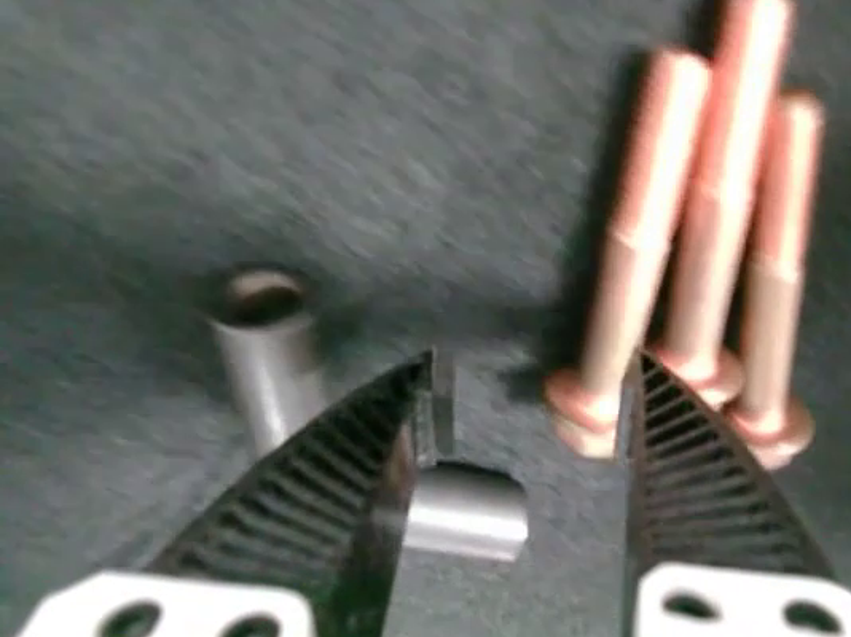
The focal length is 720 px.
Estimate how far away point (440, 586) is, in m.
0.194
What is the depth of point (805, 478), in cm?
17.9
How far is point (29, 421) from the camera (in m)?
0.143
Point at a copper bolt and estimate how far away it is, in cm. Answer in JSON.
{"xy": [582, 394], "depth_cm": 13.7}
